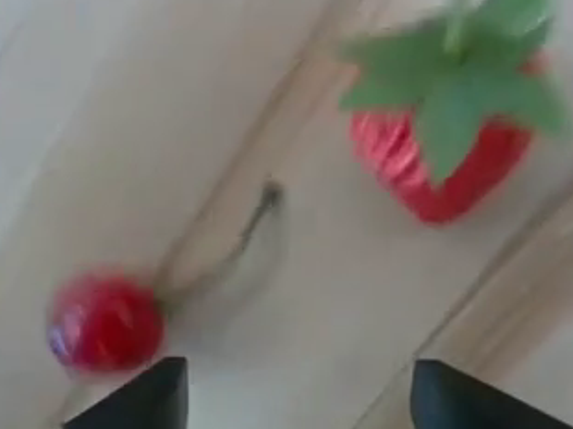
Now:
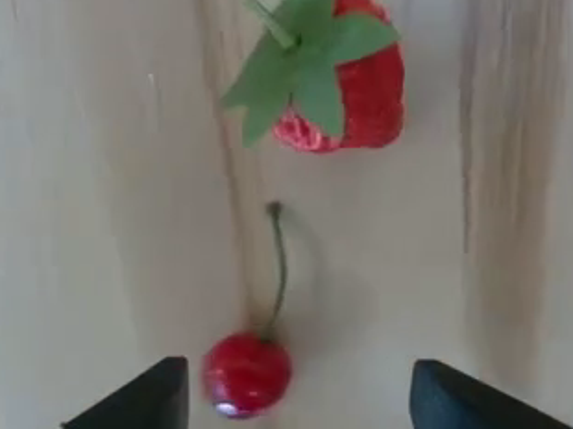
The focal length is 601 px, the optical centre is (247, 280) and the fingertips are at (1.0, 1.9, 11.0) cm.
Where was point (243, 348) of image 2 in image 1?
[133, 297]
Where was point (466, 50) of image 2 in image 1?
[555, 199]
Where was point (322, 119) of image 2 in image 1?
[429, 149]
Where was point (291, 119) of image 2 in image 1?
[394, 122]
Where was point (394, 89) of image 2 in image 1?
[492, 180]
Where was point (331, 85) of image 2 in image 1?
[467, 127]
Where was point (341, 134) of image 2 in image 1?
[441, 177]
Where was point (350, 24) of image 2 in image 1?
[524, 86]
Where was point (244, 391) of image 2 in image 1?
[97, 340]
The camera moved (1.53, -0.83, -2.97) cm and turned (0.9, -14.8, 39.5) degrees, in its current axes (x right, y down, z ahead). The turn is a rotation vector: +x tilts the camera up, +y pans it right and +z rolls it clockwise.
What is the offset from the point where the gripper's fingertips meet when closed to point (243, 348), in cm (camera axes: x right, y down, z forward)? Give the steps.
Match in image 1: (133, 297)
Lens distortion: small
Without the rotation = (133, 297) rotated by (-0.9, 14.8, -39.5) degrees = (317, 322)
Parallax in x = 317 - 243 = 74 px
Pixels from centre = 317 - 247 = 70 px
Depth = (focal length * move right - pixels from centre * move ahead) / parallax = (601 * 1.53 - 70 * (-2.97)) / 74 = (919.53 - (-207.9)) / 74 = 1127.43 / 74 = 15.2 cm
Right of the camera = (x - centre x) * depth / focal length = (243 - 247) * 15.2 / 601 = -0.1 cm
Down from the camera = (y - centre y) * depth / focal length = (348 - 280) * 15.2 / 601 = 1.7 cm
From the fingertips = (right, down, depth) - fingertips = (-0.1, 1.7, 15.2) - (1.0, 1.9, 11.0) = (-1.1, -0.2, 4.2) cm
If I closed now, would that point be between the fingertips? no
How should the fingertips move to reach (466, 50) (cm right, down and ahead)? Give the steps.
Match in image 1: (555, 199)
Lens distortion: small
Without the rotation = (555, 199) rotated by (-0.9, 14.8, -39.5) degrees = (620, -67)
Parallax in x = 620 - 466 = 154 px
Pixels from centre = 620 - 247 = 373 px
Depth = (focal length * move right - pixels from centre * move ahead) / parallax = (601 * 1.53 - 373 * (-2.97)) / 154 = (919.53 - (-1107.81)) / 154 = 2027.34 / 154 = 13.2 cm
Right of the camera = (x - centre x) * depth / focal length = (466 - 247) * 13.2 / 601 = 4.8 cm
Down from the camera = (y - centre y) * depth / focal length = (50 - 280) * 13.2 / 601 = -5.1 cm
From the fingertips = (right, down, depth) - fingertips = (4.8, -5.1, 13.2) - (1.0, 1.9, 11.0) = (3.8, -7.0, 2.2) cm
If I closed now, would that point be between the fingertips? no
